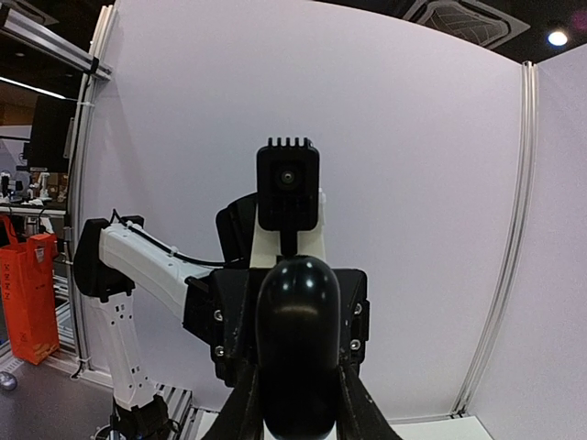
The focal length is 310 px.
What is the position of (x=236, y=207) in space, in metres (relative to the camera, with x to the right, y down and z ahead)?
(-0.050, -0.010, 0.267)

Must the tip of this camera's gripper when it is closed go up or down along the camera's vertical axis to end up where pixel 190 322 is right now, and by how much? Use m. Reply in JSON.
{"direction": "down", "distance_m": 0.050}

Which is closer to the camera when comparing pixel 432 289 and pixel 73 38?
pixel 432 289

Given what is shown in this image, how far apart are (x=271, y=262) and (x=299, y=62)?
509 millimetres

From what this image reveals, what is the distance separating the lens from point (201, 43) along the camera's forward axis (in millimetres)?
564

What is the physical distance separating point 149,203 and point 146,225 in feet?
0.156

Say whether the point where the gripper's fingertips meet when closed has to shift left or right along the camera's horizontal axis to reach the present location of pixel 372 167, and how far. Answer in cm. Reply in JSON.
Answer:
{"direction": "right", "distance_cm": 15.6}

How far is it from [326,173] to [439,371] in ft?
1.904

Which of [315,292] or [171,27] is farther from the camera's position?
[171,27]

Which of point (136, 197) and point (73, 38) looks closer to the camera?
point (136, 197)

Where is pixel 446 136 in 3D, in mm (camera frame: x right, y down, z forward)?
(329, -181, 610)

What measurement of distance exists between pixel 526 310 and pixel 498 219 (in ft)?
0.748

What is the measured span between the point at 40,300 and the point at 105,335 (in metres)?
0.414

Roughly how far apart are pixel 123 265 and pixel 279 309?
1.149 ft

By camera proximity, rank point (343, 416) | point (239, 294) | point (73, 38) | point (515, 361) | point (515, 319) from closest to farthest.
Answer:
point (343, 416), point (239, 294), point (515, 361), point (515, 319), point (73, 38)

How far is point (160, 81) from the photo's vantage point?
22.46 inches

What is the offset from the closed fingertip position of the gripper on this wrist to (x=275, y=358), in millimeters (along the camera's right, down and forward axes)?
(-6, -18, -20)

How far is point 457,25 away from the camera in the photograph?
203.7 cm

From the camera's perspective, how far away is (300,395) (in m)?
0.074

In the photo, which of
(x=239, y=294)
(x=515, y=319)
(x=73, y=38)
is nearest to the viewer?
(x=239, y=294)

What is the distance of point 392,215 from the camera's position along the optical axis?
627 mm

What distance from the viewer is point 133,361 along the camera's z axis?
0.410 metres

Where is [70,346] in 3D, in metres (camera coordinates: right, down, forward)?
(-0.646, 0.365, 0.688)

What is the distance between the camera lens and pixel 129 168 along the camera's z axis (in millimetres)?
590

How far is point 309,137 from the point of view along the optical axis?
0.600 metres

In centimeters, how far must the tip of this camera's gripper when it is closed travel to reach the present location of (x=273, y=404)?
2.0

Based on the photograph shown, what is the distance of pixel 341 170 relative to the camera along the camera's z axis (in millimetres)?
610
